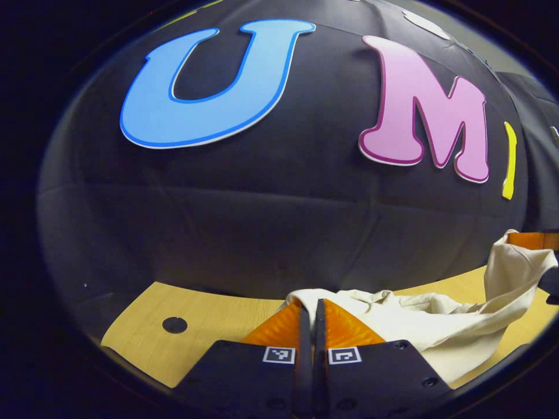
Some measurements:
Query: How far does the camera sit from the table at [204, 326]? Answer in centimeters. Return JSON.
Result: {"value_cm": 28.6}
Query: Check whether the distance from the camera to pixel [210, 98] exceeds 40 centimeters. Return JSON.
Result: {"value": false}
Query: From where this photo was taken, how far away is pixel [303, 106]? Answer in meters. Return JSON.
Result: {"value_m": 0.203}
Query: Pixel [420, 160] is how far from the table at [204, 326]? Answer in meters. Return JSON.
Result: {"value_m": 0.524}
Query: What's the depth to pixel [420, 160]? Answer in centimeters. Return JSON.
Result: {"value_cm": 22.0}
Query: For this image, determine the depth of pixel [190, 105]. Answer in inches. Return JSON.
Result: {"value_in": 7.7}
